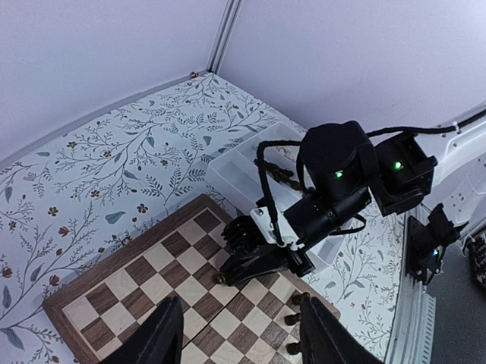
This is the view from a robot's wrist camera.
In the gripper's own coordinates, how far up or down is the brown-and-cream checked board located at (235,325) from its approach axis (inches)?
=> down by 8 inches
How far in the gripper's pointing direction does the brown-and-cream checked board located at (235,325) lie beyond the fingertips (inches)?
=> 4 inches
